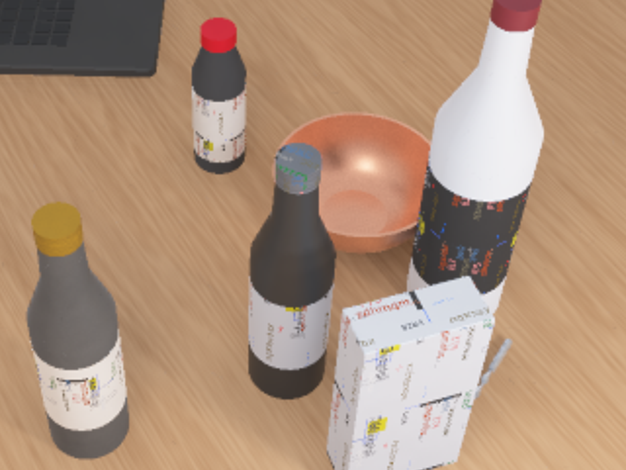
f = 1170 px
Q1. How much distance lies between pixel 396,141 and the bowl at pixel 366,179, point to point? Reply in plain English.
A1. The estimated distance from the bowl at pixel 366,179 to pixel 396,141 is 0.043 m.

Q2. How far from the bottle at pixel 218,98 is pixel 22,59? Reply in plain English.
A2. The distance separating pixel 22,59 and the bottle at pixel 218,98 is roughly 0.255 m.

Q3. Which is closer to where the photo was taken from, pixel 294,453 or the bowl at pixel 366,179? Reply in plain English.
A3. Of pixel 294,453 and the bowl at pixel 366,179, the lower depth value goes to pixel 294,453.

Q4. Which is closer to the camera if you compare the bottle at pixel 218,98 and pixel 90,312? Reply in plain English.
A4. Between the bottle at pixel 218,98 and pixel 90,312, the lens is nearest to pixel 90,312.

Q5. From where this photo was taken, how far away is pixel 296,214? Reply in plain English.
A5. Relative to the camera, pixel 296,214 sits at a depth of 0.767 m.

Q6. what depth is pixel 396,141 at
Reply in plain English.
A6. The z-distance from the camera to pixel 396,141 is 1.039 m.

